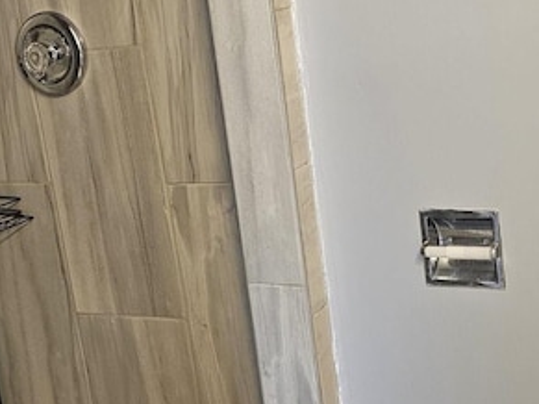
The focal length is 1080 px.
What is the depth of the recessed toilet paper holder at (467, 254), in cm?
192.3
